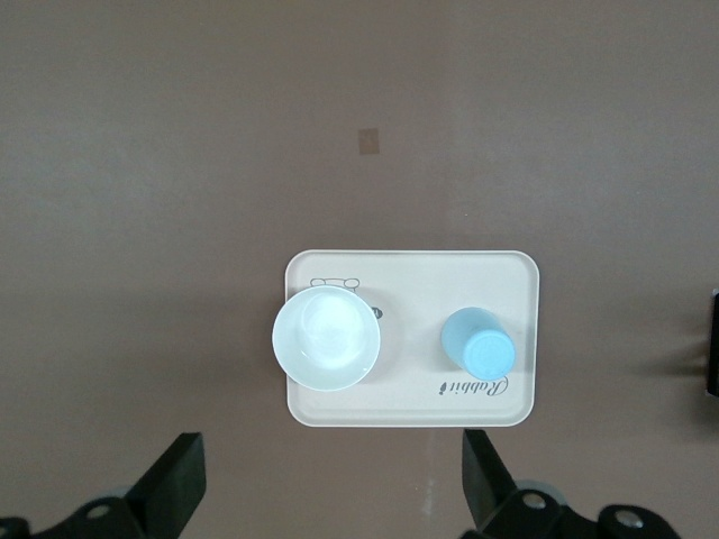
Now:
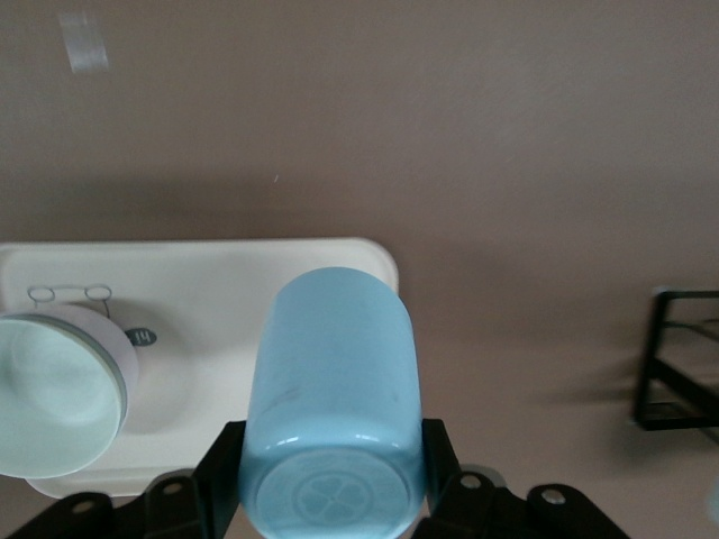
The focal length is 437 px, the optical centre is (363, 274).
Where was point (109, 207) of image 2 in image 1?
[367, 230]
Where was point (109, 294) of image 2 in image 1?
[358, 284]
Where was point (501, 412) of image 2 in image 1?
[608, 379]
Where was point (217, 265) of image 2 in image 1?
[426, 267]
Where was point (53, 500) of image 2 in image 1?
[296, 430]
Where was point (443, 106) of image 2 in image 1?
[565, 174]
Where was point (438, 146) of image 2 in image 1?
[563, 197]
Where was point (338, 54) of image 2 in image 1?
[505, 146]
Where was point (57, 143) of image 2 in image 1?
[344, 193]
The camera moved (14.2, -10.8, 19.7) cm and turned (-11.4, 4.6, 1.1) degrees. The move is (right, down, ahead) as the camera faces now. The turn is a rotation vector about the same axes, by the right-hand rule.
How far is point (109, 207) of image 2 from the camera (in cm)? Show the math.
In image 1: (367, 230)
Lens distortion: small
Corrected for the turn = (367, 230) rotated by (11.4, -4.6, -1.1) degrees = (329, 139)
Disparity in x = 329 − 109 = 220 px
Pixels from centre = 329 − 363 = -34 px
Depth = (focal length × move right − pixels from centre × move ahead) ÷ disparity = (437 × 14.2 − (-34) × 19.7) ÷ 220 = (6205.4 − (-669.8)) ÷ 220 = 6875.2 ÷ 220 = 31.3 cm
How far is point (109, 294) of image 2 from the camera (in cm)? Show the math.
In image 1: (358, 284)
Lens distortion: small
Corrected for the turn = (358, 284) rotated by (11.4, -4.6, -1.1) degrees = (322, 196)
Disparity in x = 322 − 109 = 213 px
Pixels from centre = 322 − 363 = -41 px
Depth = (focal length × move right − pixels from centre × move ahead) ÷ disparity = (437 × 14.2 − (-41) × 19.7) ÷ 213 = (6205.4 − (-807.7)) ÷ 213 = 7013.1 ÷ 213 = 32.9 cm
